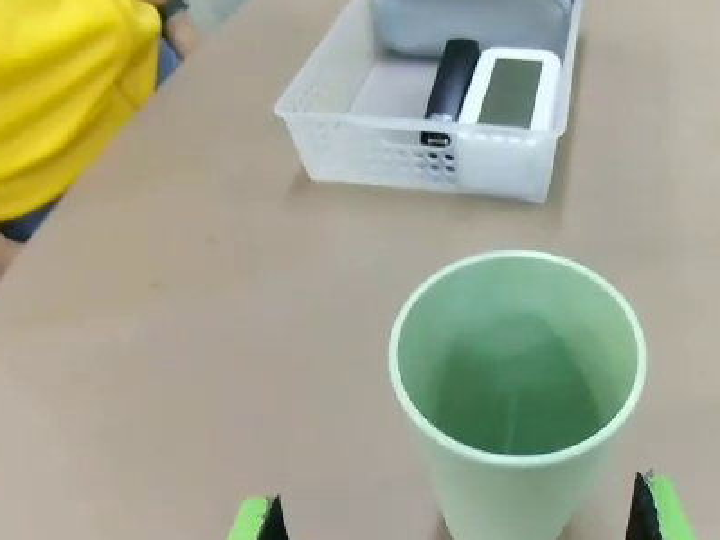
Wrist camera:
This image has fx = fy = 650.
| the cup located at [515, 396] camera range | 29.9 cm |
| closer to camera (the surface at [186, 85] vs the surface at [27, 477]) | the surface at [27, 477] |
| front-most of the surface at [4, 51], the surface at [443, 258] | the surface at [443, 258] |
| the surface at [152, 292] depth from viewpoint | 48.6 cm |
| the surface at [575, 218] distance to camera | 46.8 cm |
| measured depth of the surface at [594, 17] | 65.8 cm |
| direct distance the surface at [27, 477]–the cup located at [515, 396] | 32.7 cm |
